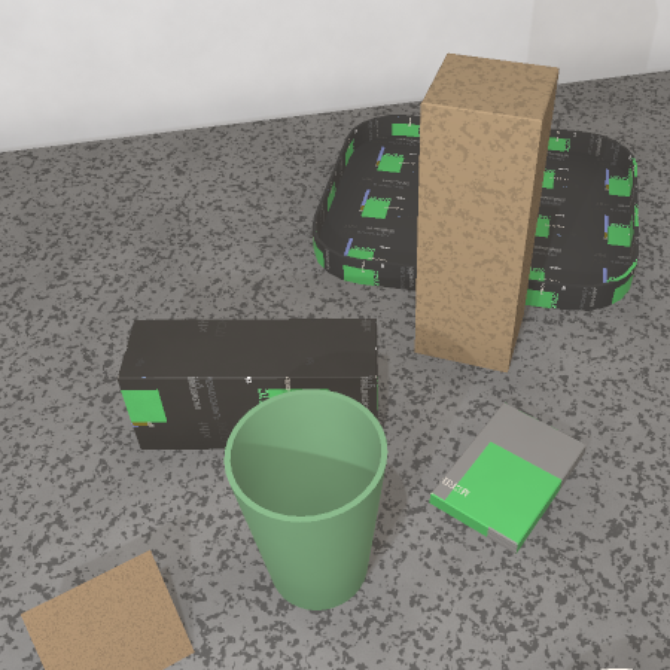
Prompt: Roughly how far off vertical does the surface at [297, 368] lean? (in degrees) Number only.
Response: 89

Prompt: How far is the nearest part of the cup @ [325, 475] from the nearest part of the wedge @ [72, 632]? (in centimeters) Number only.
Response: 5.2

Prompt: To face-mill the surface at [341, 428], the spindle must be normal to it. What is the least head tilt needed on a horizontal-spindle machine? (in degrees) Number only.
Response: 7

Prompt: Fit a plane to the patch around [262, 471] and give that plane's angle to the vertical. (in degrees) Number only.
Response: 7

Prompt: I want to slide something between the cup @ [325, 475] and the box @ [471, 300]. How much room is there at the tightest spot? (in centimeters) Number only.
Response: 13.7

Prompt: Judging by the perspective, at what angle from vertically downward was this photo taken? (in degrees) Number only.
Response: 44

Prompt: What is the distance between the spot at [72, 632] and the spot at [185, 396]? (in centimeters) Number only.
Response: 14.5

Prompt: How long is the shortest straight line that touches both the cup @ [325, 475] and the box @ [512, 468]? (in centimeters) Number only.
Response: 4.8

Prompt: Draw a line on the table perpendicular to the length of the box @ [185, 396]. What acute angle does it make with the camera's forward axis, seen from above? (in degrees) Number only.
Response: 2

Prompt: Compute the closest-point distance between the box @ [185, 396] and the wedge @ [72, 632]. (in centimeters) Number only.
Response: 9.7

